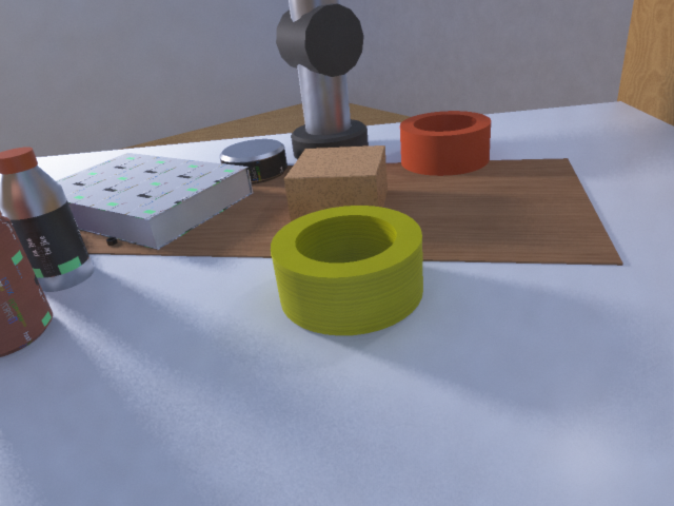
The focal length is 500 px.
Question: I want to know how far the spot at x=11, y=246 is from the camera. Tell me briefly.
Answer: Looks like 35.6 cm.

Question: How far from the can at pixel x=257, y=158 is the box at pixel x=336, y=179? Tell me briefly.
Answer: Looks like 17.5 cm.

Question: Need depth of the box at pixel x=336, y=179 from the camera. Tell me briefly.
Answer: Somewhere near 47.5 cm.

